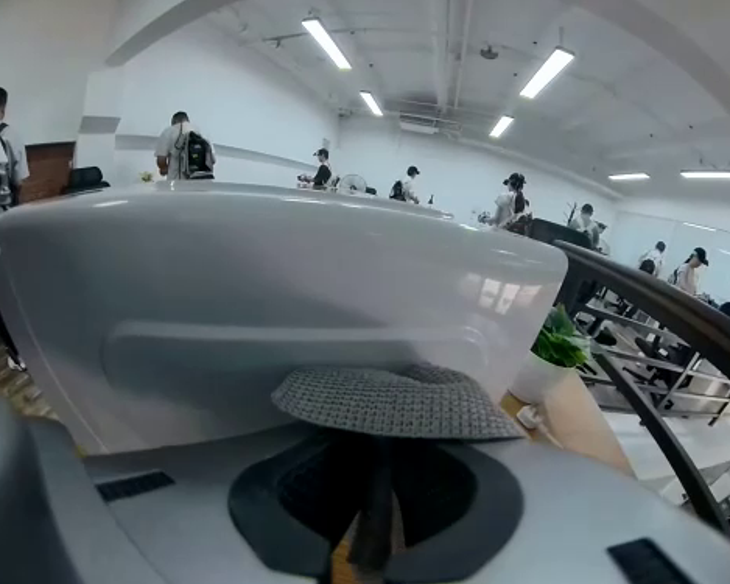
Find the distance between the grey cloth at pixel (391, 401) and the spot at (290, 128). 509 centimeters
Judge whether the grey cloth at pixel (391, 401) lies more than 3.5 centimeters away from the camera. yes
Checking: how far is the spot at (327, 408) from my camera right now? 8 centimeters
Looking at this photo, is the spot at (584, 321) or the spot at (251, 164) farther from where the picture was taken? the spot at (251, 164)
